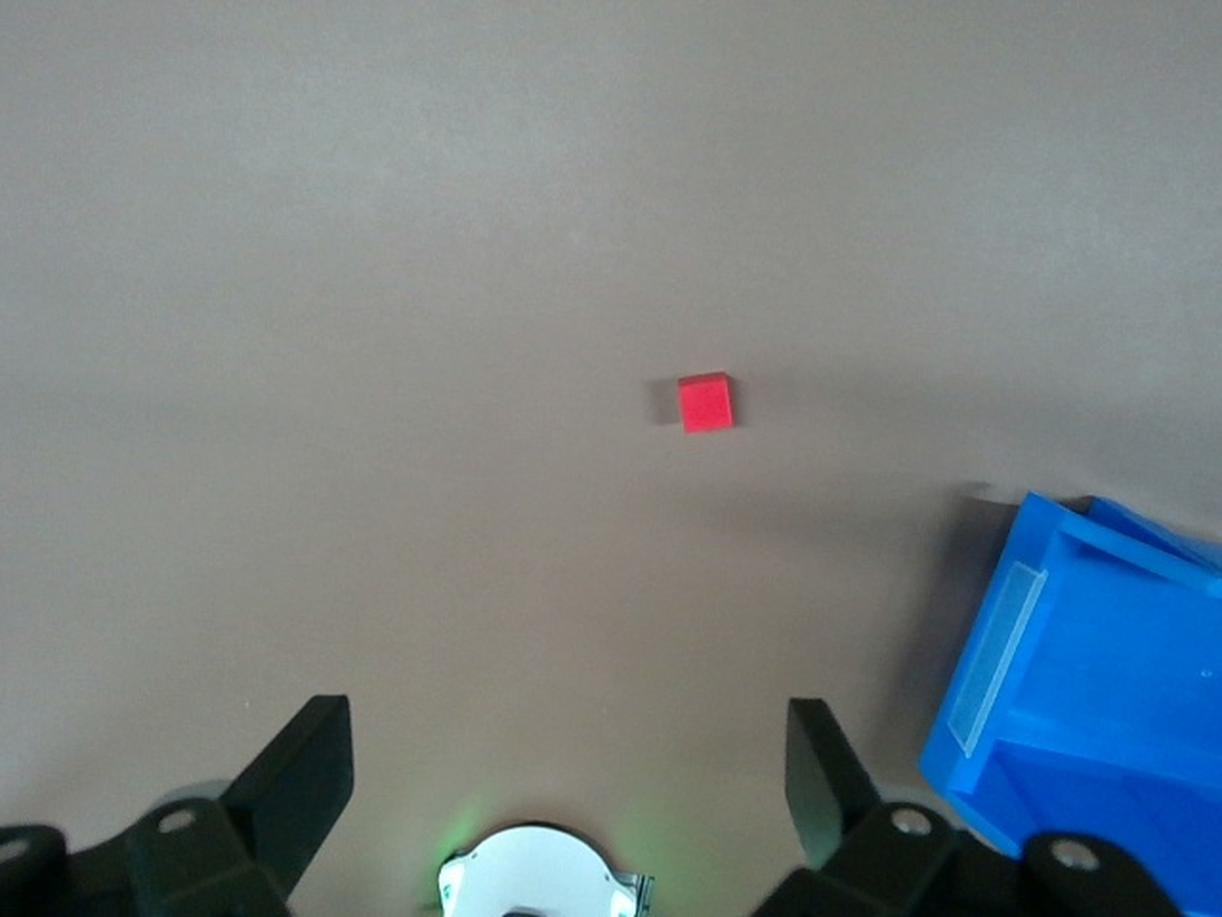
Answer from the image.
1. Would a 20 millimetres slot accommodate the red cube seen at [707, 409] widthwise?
No
